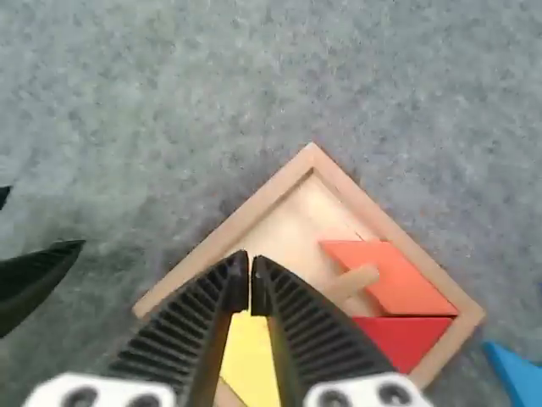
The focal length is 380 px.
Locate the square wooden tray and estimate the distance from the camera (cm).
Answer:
[254,212], 19.0 cm

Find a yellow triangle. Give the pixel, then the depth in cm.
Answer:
(246,360), 18.1 cm

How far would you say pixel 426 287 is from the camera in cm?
18.7

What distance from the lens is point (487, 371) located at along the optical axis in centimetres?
19.1

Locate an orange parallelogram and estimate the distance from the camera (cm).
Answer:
(389, 271), 18.8 cm

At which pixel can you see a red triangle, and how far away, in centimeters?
(406, 335), 18.2 centimeters

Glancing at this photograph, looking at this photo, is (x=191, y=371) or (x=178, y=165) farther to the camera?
(x=178, y=165)

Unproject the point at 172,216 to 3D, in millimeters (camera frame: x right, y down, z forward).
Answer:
(-54, 6, 195)

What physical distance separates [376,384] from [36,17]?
0.807ft

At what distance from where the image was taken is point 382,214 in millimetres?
194

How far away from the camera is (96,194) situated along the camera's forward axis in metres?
0.195

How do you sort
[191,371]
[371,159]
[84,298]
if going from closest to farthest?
[191,371] → [84,298] → [371,159]

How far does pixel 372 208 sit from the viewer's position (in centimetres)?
19.4

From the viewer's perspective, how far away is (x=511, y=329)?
0.196 m

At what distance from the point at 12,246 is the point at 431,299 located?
206 millimetres

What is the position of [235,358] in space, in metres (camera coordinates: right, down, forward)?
(-0.021, 0.073, 0.180)

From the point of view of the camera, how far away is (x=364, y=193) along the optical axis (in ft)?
0.638

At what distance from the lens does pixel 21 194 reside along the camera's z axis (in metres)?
0.192

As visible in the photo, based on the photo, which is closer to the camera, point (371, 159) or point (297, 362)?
point (297, 362)

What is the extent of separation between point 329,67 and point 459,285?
5.42 inches

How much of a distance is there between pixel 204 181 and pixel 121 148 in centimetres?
4.6
